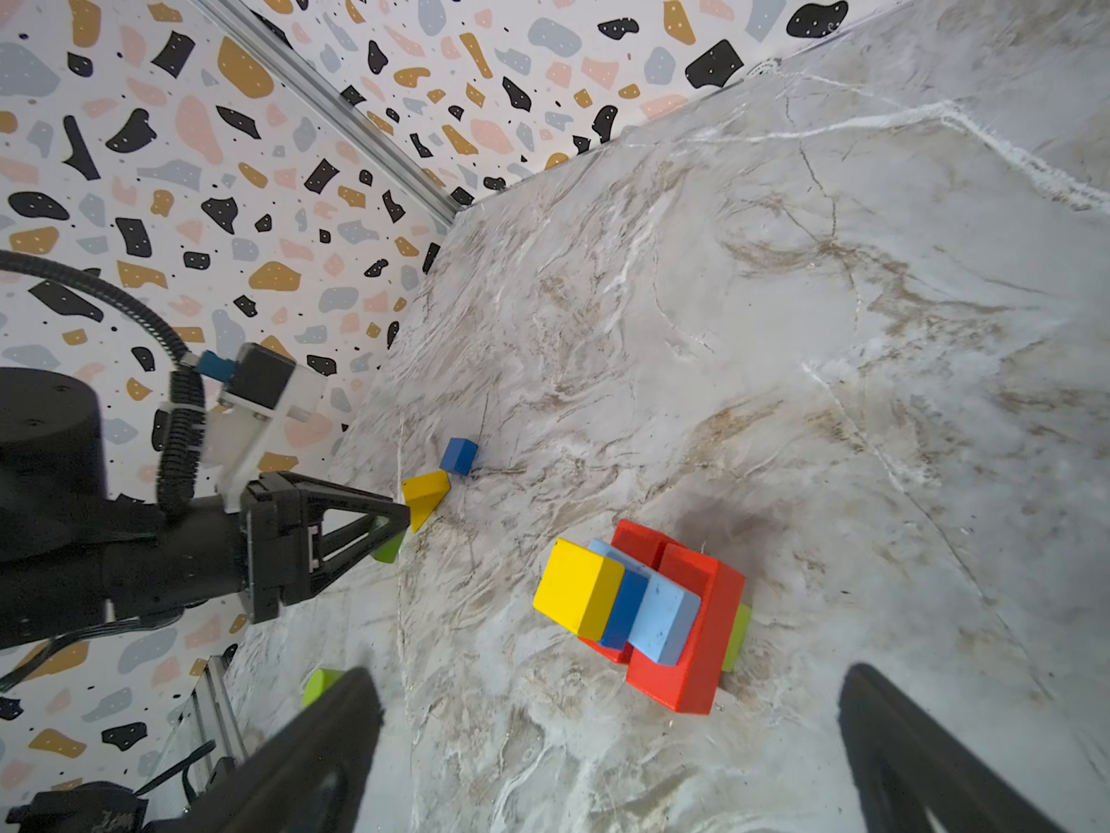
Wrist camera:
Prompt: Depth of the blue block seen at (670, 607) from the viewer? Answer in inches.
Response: 7.7 inches

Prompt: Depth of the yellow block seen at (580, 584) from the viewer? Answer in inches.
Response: 7.5 inches

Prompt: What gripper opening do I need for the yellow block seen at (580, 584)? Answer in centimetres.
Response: 3.2 centimetres

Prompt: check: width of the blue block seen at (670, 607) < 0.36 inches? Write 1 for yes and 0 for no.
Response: 0

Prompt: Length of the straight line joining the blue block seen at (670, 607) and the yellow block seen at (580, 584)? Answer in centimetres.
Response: 3.8 centimetres

